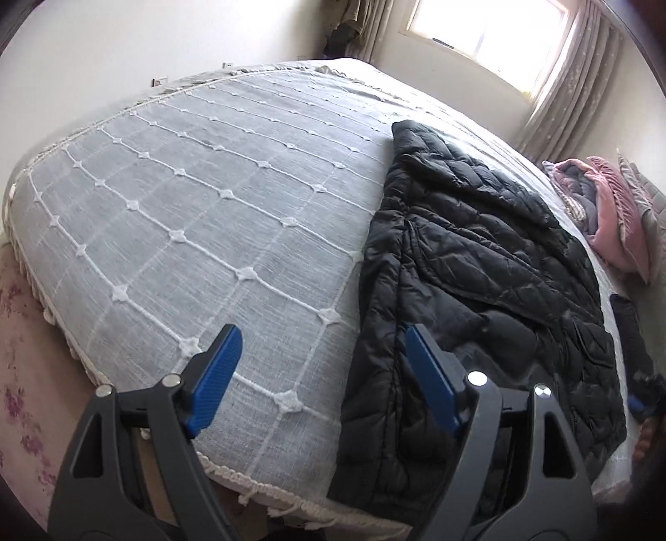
1. For the log: distance between the spot at x=445, y=263 and the black quilted puffer jacket at pixel x=478, y=266? Tell me briefly.
4.1 cm or so.
2. Is the black quilted puffer jacket at pixel x=478, y=266 further away from the camera than the spot at x=327, y=292?
yes
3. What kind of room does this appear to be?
A bedroom
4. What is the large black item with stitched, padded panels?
A quilted puffer jacket
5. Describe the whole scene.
A black padded jacket is spread out on a bed covered with a grey-white bedspread that has a diamond pattern and tufts. Pink and grey cushions or fabrics are piled to the right, near a bright window with patterned curtains. Dark gripper fingers with blue pads reach in from the bottom of the view.
